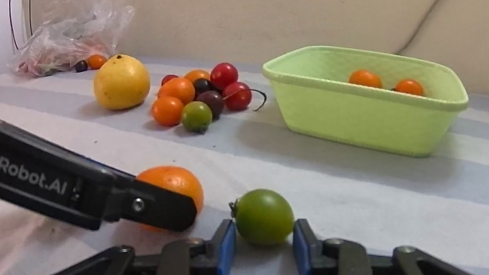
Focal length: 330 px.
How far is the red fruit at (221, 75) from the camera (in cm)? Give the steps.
Real size ≈ 2.9 cm
Edge pixels: (211, 82), (235, 67)
Size in the image = sqrt((235 - 211)^2 + (82 - 67)^2) = 28 px
Distance from the camera = focal length * real size / size in the image = 330 * 2.9 / 28 = 34.2 cm
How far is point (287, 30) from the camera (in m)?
0.486
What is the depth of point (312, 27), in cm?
47.2
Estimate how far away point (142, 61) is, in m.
0.543
